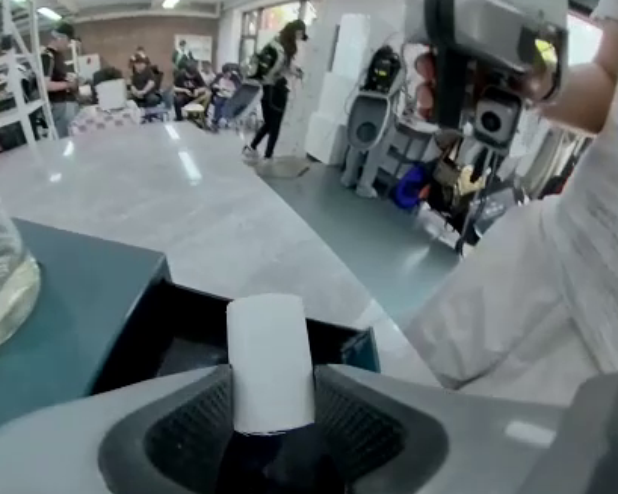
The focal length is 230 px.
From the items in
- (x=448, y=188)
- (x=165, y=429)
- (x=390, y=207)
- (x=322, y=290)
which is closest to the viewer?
(x=165, y=429)

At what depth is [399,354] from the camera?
234 millimetres

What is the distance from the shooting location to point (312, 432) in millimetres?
157

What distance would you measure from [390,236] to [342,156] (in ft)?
4.519

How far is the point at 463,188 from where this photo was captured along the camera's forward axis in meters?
1.834

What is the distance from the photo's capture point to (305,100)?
8.993 feet

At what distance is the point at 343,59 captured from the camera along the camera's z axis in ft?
7.143

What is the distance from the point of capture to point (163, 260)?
0.419ft

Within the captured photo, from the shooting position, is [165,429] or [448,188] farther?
[448,188]

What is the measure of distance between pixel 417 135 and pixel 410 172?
36.1 cm

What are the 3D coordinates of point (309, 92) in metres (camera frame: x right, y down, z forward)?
(0.049, -1.994, 2.662)

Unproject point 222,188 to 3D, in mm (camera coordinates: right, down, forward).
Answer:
(-160, -113, 402)

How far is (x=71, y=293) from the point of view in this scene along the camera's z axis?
92 millimetres

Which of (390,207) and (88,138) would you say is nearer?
(88,138)

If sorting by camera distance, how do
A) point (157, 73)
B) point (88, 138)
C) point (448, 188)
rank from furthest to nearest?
point (157, 73) → point (448, 188) → point (88, 138)

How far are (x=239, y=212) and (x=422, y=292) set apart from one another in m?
1.469

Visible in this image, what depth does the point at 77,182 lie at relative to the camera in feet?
1.011

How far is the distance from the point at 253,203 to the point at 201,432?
36.0cm

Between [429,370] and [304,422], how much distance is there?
208 millimetres

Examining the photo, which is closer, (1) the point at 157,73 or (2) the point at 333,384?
(2) the point at 333,384

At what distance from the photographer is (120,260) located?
116 mm

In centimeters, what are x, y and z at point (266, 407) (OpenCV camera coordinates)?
(-1.7, 7.0, 8.6)

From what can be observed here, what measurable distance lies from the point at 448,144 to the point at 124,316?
7.698ft
